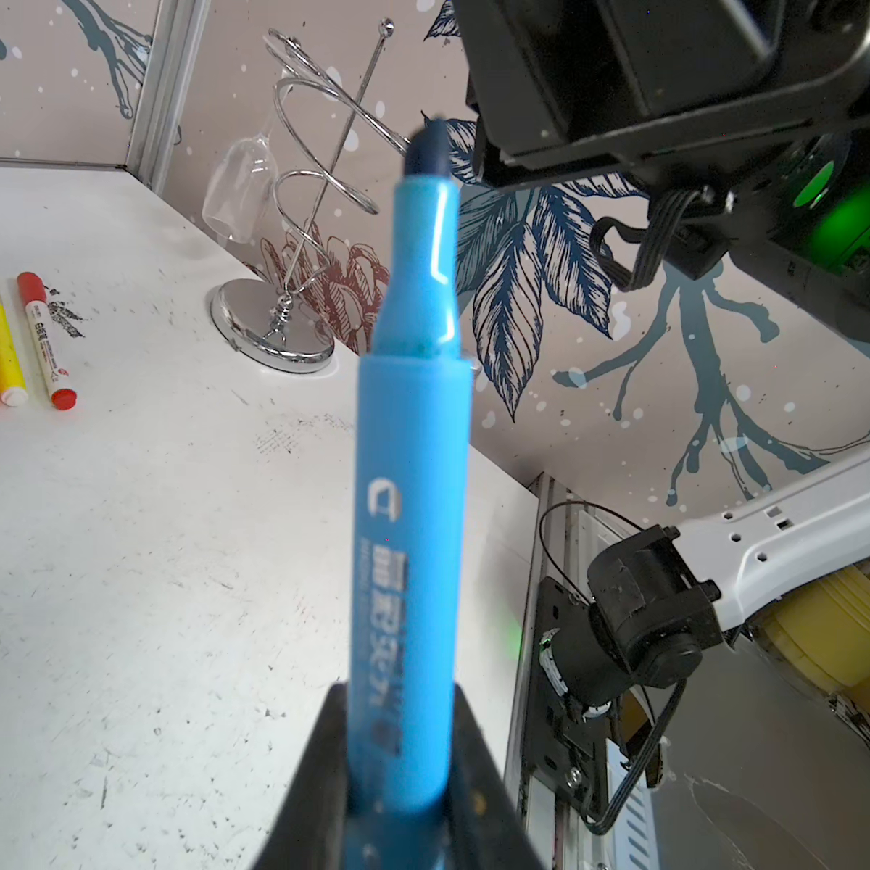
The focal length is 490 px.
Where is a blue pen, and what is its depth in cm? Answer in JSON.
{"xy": [416, 373], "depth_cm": 5.5}
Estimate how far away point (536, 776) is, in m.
0.349
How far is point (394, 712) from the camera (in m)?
0.060
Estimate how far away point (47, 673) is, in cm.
24.8
